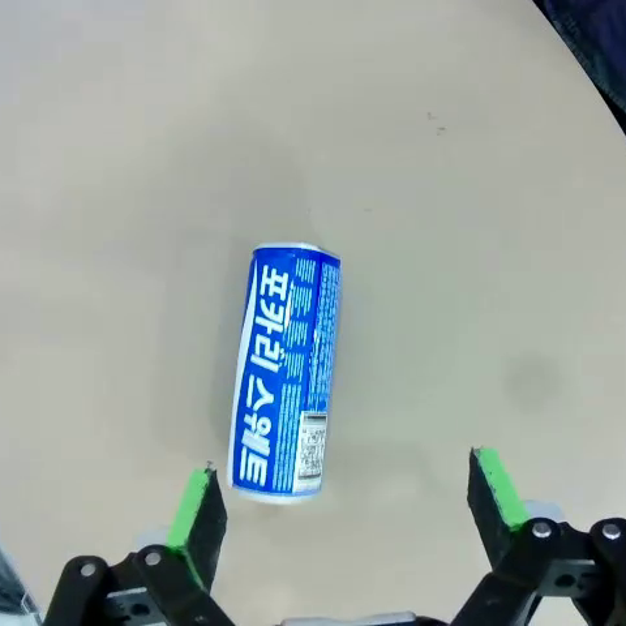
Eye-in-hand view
### I'm curious how wide the can is. I need it in meters.
0.048 meters.

### I need the length of the can. I need it in meters.
0.129 meters.

